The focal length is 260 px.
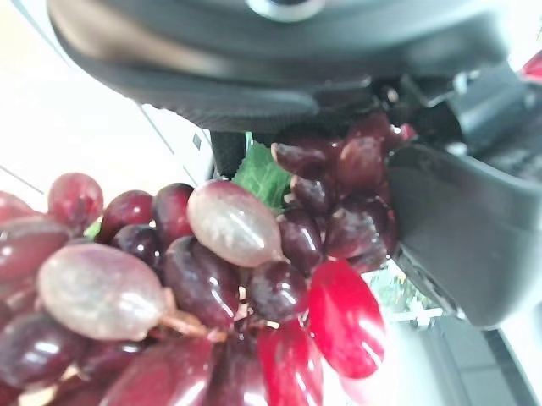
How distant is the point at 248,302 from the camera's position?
0.063 m

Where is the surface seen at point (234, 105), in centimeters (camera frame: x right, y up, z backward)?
(-1.0, 2.1, -5.0)

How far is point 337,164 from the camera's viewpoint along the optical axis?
7.0cm

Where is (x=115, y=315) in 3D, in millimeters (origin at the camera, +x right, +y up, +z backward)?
(-34, -21, -51)

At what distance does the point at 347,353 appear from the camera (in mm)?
61

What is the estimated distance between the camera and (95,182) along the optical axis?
0.076 m

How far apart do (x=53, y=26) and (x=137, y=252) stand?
4.5cm

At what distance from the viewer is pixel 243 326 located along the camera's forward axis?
6.3 centimetres

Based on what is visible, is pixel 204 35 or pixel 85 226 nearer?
pixel 204 35

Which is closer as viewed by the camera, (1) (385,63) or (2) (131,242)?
(1) (385,63)

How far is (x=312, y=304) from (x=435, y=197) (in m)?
0.038

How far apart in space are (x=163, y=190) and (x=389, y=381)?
0.090 metres

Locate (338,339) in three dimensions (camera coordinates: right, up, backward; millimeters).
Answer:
(13, -31, -61)

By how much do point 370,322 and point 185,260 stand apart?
46 millimetres

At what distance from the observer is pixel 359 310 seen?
0.062m

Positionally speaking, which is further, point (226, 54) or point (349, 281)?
point (349, 281)

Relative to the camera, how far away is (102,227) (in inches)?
2.74

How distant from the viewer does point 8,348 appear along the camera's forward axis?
48mm

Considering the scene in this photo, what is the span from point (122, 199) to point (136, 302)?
3.1cm

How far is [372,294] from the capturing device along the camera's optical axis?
0.218ft

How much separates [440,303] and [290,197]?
5.1 cm
